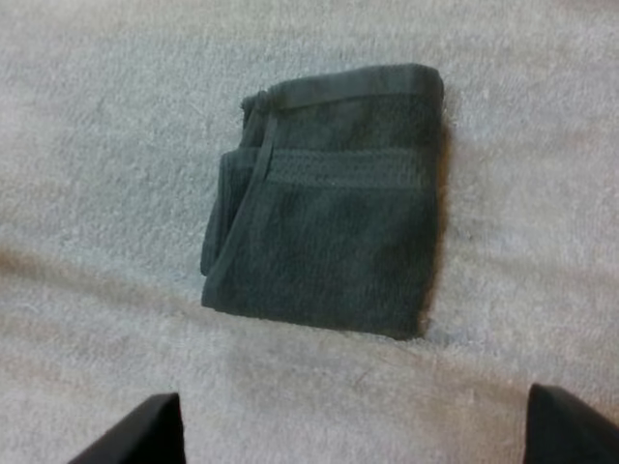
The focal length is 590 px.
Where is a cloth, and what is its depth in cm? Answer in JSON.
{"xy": [321, 237], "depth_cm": 36.4}
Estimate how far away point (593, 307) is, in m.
0.339
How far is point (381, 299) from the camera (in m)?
0.351
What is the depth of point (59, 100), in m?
0.481
